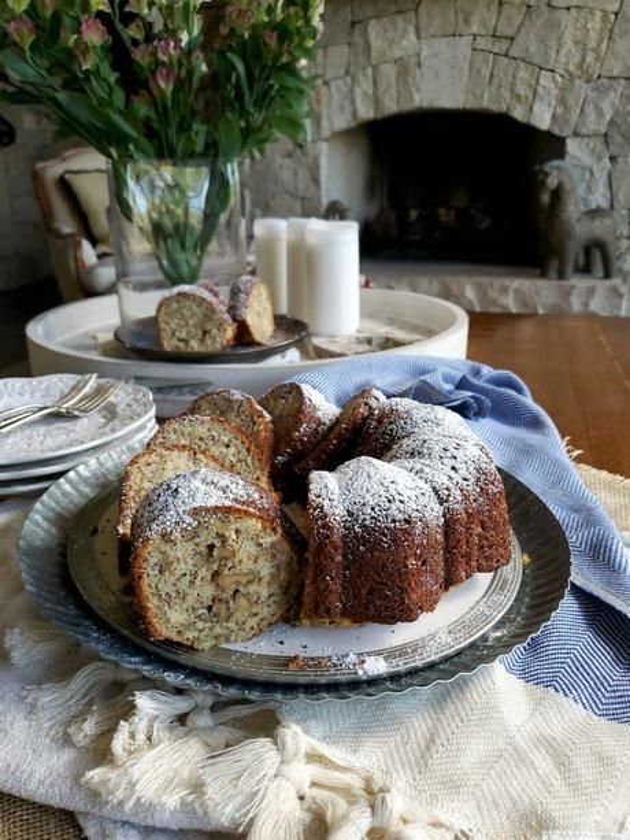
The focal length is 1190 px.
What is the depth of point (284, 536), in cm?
76.2
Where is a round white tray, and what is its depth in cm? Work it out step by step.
Pixel: (100, 355)
Edges: (30, 351), (466, 330)
Size in the image = sqrt((466 - 30)**2 + (351 - 330)**2) = 437 px
Actual size ~ 48.7 cm
Distance from the camera = focal length * actual size / size in the image = 1190 * 48.7 / 437 = 132.6 cm
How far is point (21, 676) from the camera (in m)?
0.757
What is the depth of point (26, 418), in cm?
101.4
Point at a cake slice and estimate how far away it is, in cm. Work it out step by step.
Pixel: (211, 561)
Edges: (186, 474), (234, 640)
Size in the image = sqrt((234 - 186)**2 + (640 - 474)**2) = 173 px
Actual size ~ 10.9 cm
Distance from the camera = focal length * actual size / size in the image = 1190 * 10.9 / 173 = 75.0 cm
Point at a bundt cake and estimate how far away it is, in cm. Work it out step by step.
Pixel: (348, 518)
Edges: (134, 548), (501, 483)
Size in the image = sqrt((501 - 134)**2 + (548 - 483)**2) = 373 px
Actual size ~ 24.0 cm
Distance from the camera = focal length * actual size / size in the image = 1190 * 24.0 / 373 = 76.6 cm
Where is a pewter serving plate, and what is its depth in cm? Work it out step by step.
Pixel: (274, 652)
Edges: (23, 578), (537, 628)
Size in the image = sqrt((537 - 23)**2 + (628 - 578)**2) = 516 px
Actual size ~ 33.1 cm
Distance from the camera = focal length * actual size / size in the image = 1190 * 33.1 / 516 = 76.3 cm
